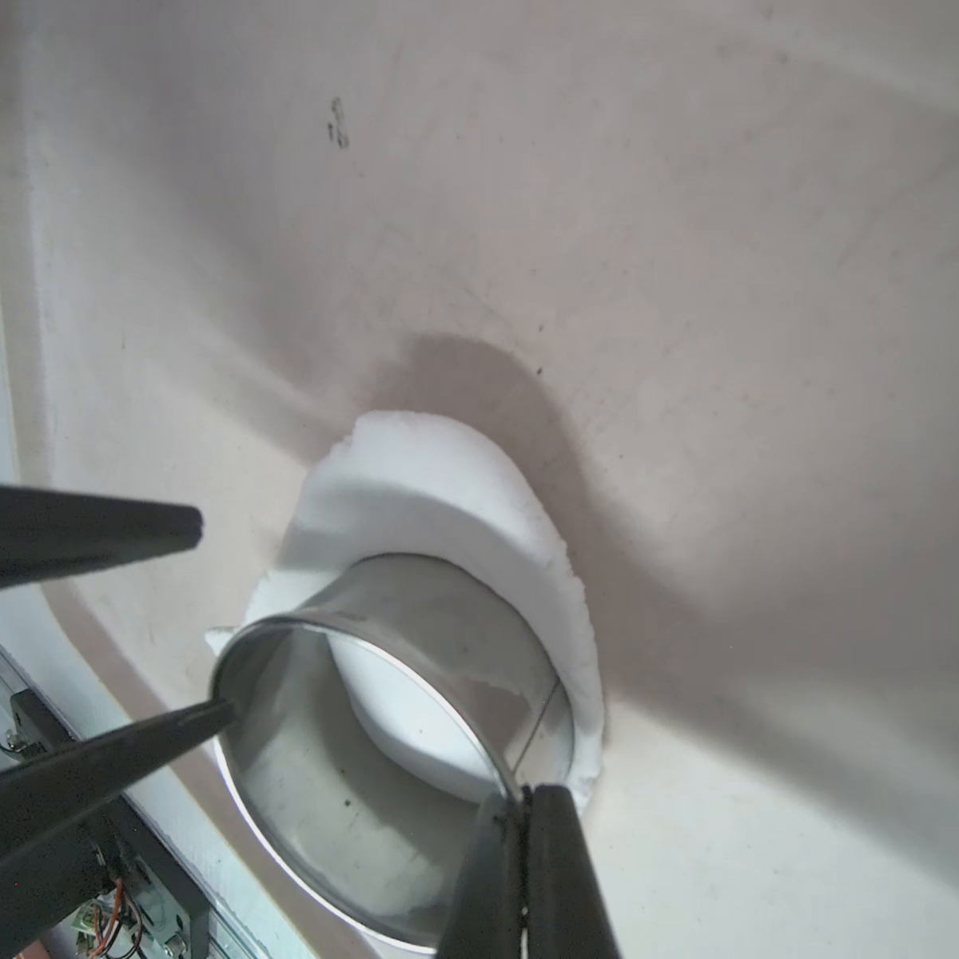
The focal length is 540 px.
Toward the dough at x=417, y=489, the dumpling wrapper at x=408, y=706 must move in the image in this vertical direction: up.
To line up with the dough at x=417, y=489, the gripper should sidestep left.
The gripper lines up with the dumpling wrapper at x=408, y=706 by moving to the left.
